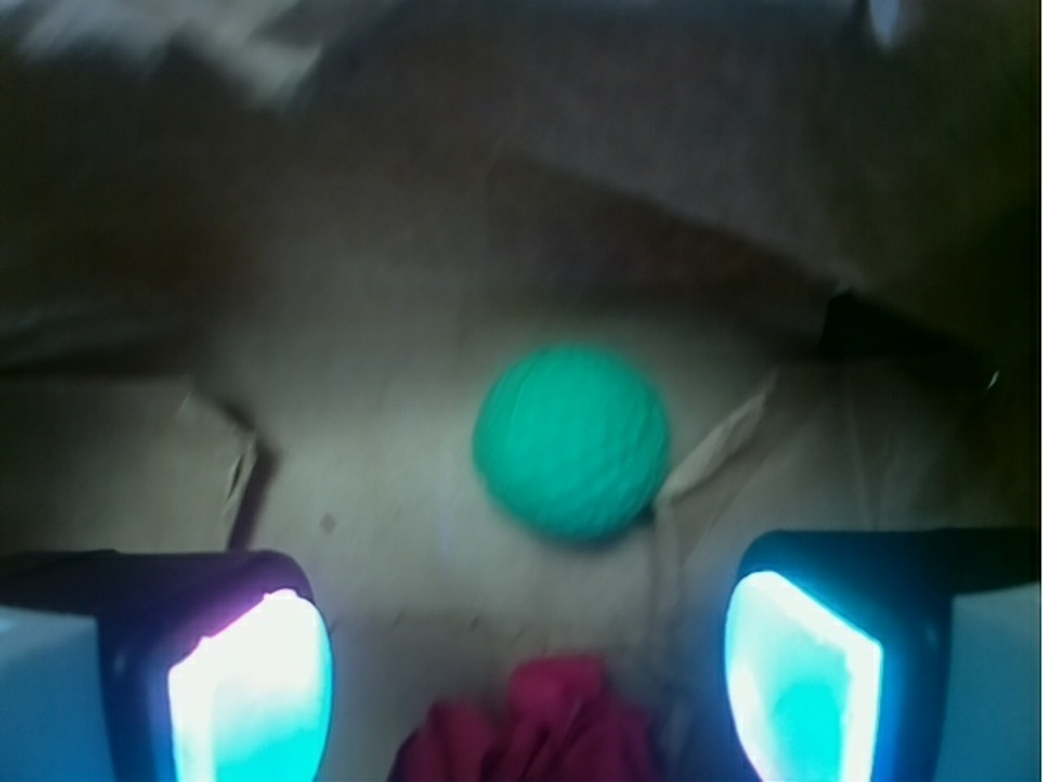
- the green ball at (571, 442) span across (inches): 1.5
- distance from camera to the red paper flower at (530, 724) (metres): 0.098
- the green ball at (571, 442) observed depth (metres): 0.101
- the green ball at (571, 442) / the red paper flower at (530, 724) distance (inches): 2.1
